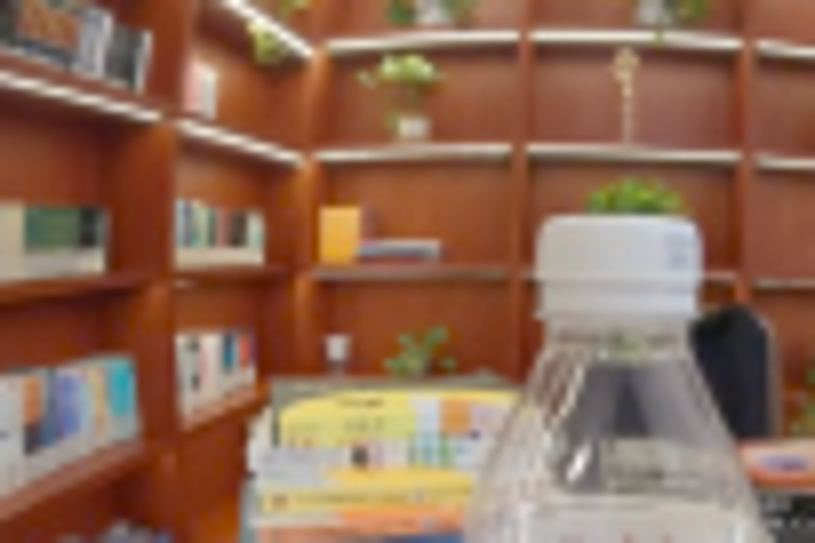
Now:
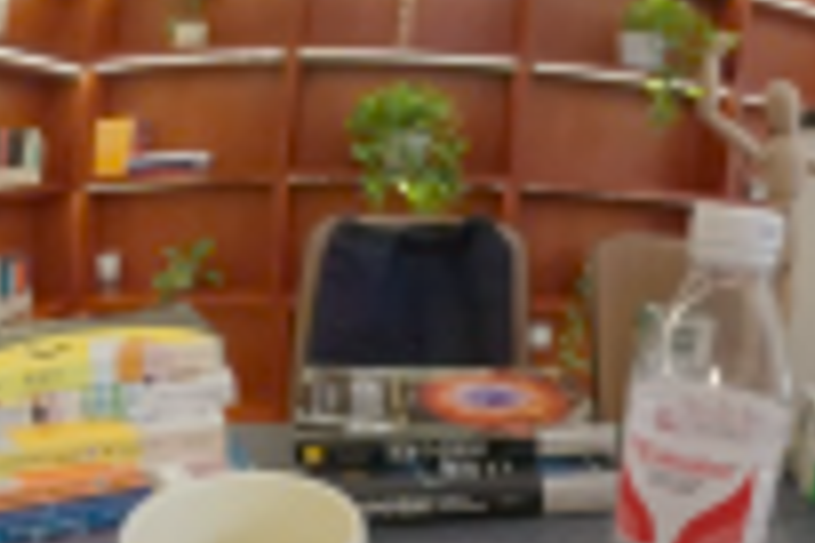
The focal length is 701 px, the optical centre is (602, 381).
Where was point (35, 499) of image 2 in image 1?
[357, 533]
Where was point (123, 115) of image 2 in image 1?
[348, 204]
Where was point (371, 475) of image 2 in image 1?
hidden
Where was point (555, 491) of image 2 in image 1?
out of view
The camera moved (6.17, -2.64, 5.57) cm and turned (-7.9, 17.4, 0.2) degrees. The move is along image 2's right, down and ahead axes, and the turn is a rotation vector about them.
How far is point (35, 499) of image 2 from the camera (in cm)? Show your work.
Same point in image 1: (357, 533)
Lens distortion: too large to triangulate
Depth by eye ≈ 30.1 cm
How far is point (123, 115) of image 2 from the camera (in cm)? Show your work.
Same point in image 1: (348, 204)
Lens distortion: too large to triangulate
Depth by eye ≈ 195.9 cm
